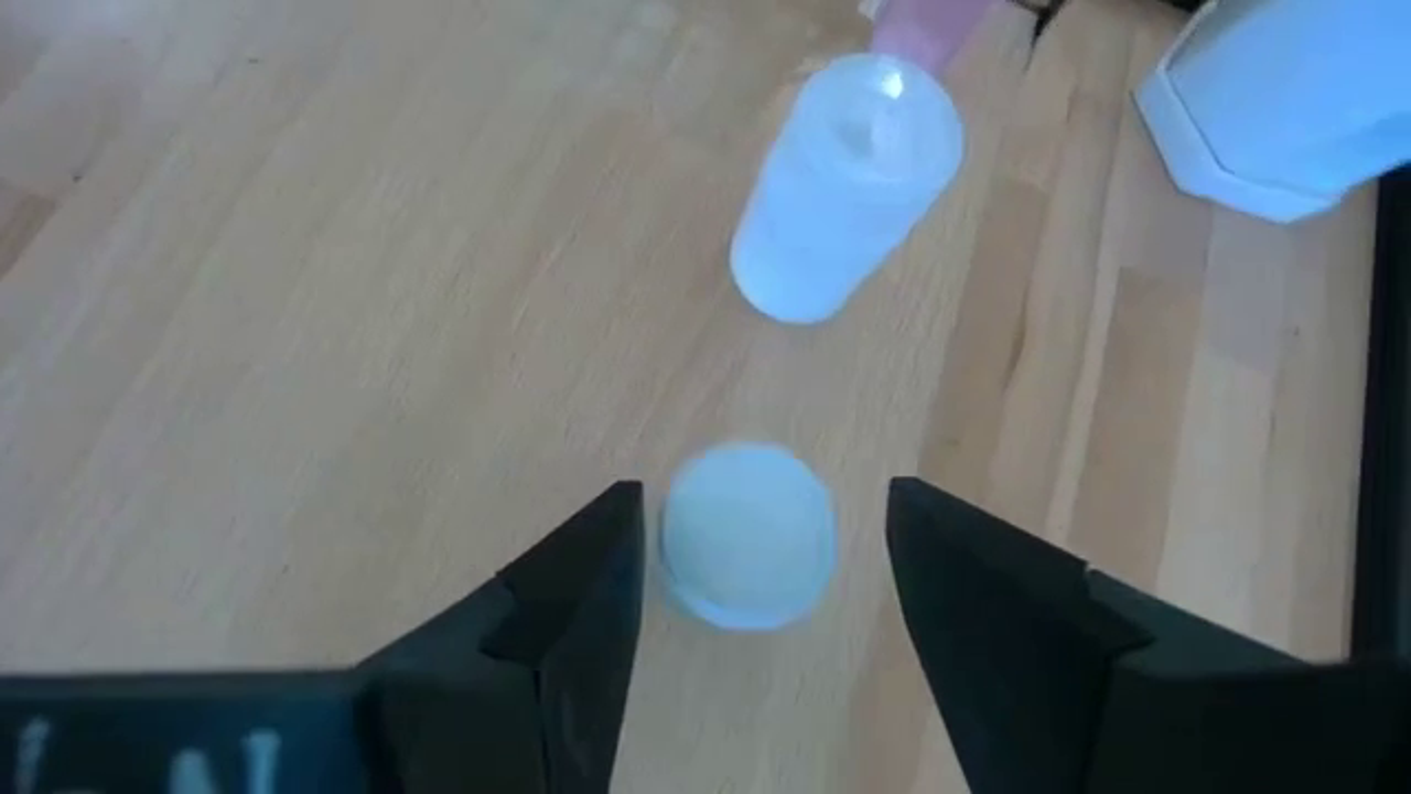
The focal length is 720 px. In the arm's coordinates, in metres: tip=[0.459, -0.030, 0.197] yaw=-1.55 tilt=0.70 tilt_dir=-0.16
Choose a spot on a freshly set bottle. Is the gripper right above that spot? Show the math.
Freshly set bottle: at (750, 532)
Going straight down, the gripper lands at: (773, 516)
Offset right in the picture: about -0.004 m
Offset up in the picture: about -0.003 m
Picture right, in the arm's axes = (cos(yaw), sin(yaw)) = (cos(-1.55), sin(-1.55)) = (0.021, -1.000)
Picture up, in the arm's axes = (-sin(yaw), cos(yaw)) = (1.000, 0.021)
Move = offset right * picture right + offset up * picture up = -0.004 * (0.021, -1.000) + (-0.003) * (1.000, 0.021) = (-0.003, 0.004) m
New position = tip + move = (0.459, -0.030) + (-0.003, 0.004) = (0.456, -0.026) m
Distance to move = sqrt((-0.003)^2 + 0.004^2) = 0.005 m
Lined up (within 0.02 m)? 0.005 < 0.02, so yes
